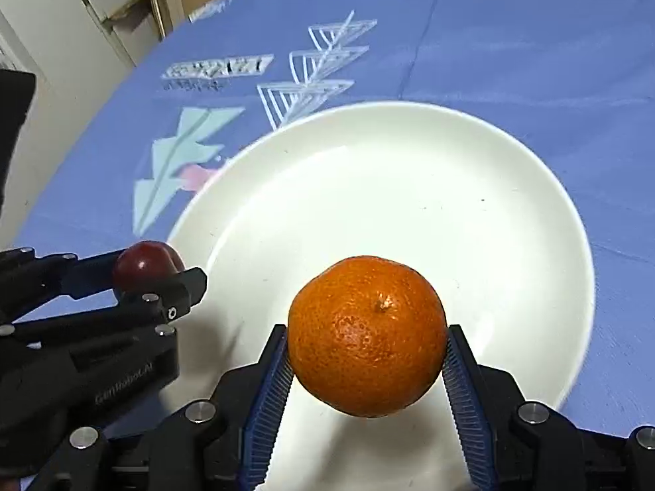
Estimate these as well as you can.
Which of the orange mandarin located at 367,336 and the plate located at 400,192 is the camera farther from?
The plate
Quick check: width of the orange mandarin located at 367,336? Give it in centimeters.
4.3 cm
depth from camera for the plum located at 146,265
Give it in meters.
0.169 m
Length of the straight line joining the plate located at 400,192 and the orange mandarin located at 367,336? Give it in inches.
7.0 in
